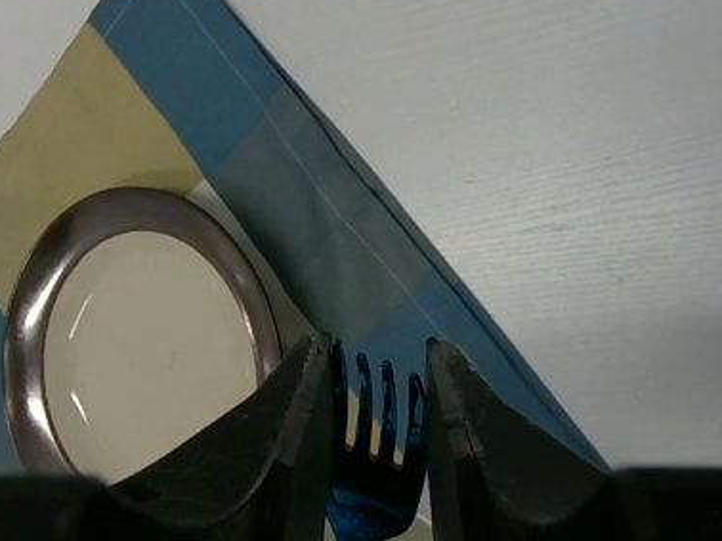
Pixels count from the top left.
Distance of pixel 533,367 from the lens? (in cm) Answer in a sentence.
Along the camera's viewing axis, pixel 533,367 is 35.9 cm out.
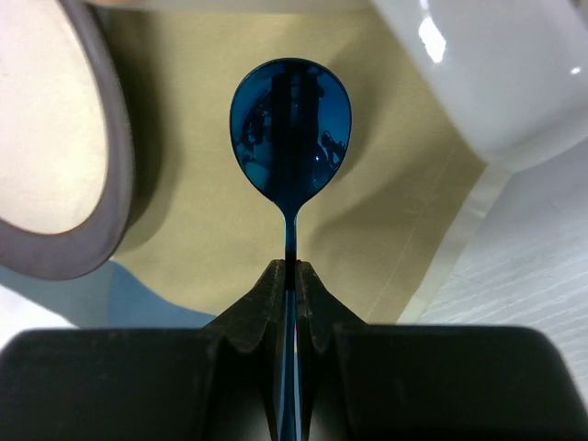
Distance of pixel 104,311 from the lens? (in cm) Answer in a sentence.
Along the camera's viewing axis, pixel 104,311 is 26.8 cm out.
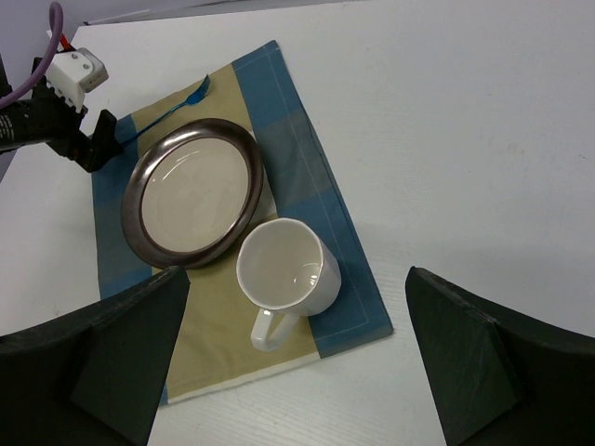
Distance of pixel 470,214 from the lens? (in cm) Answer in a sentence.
Along the camera's viewing axis, pixel 470,214 is 39.1 cm out.
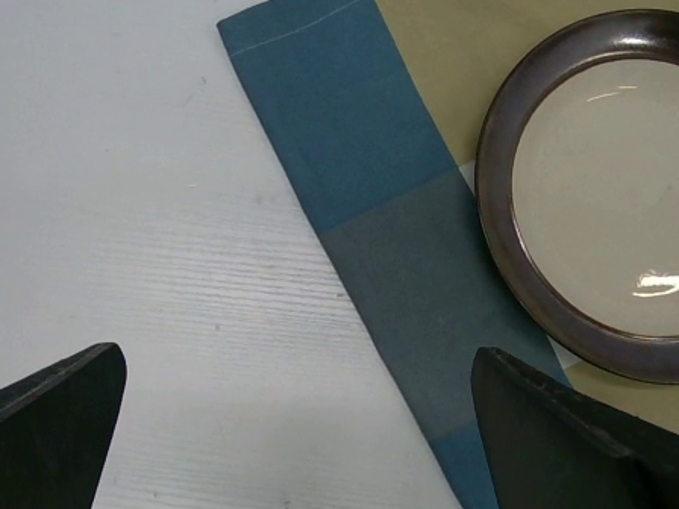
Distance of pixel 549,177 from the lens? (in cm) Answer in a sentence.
Along the camera's viewing axis, pixel 549,177 is 36.2 cm out.
